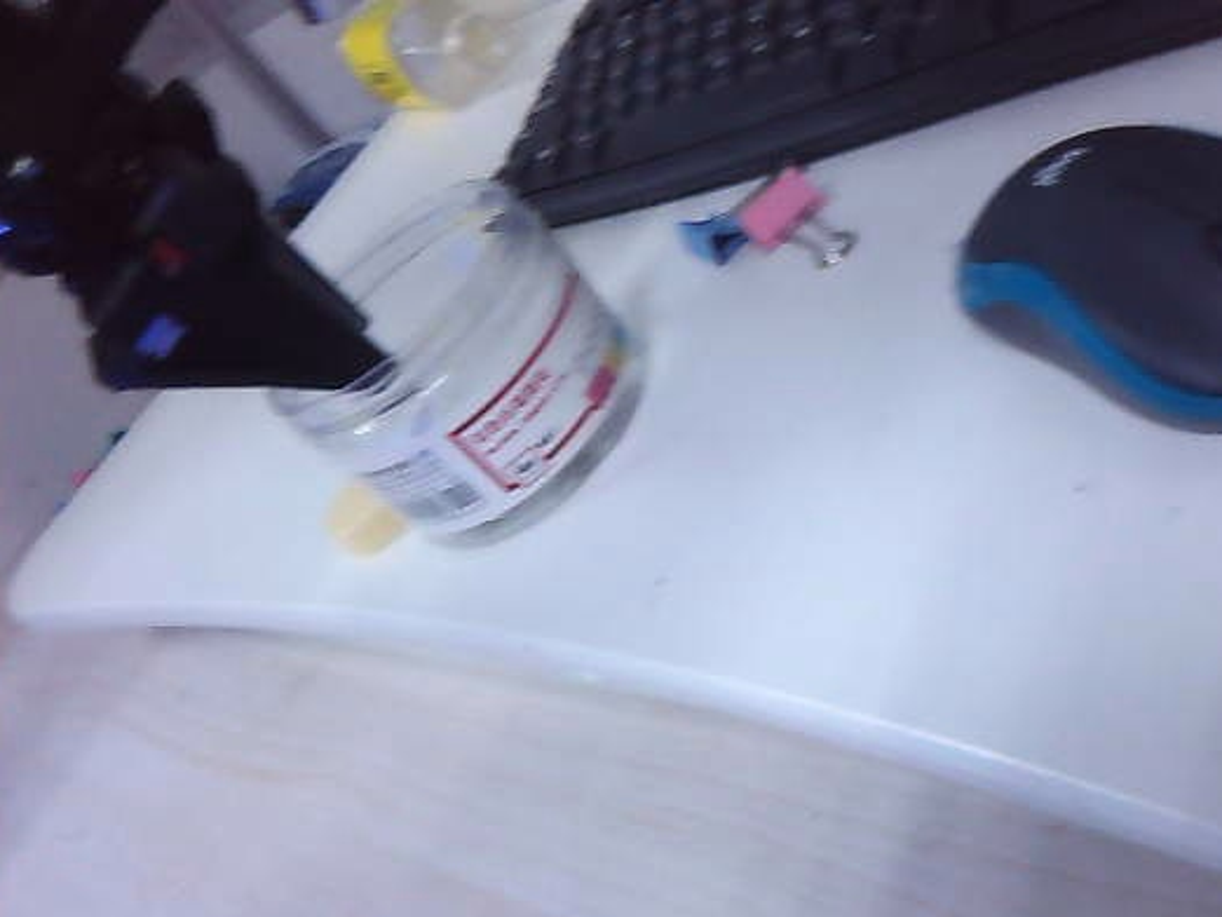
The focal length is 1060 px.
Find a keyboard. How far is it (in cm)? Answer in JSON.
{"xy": [669, 99], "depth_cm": 41.6}
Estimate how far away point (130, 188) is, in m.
0.246
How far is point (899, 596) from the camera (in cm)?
23.6
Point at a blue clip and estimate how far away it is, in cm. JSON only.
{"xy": [716, 240], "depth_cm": 36.6}
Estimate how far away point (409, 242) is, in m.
0.341
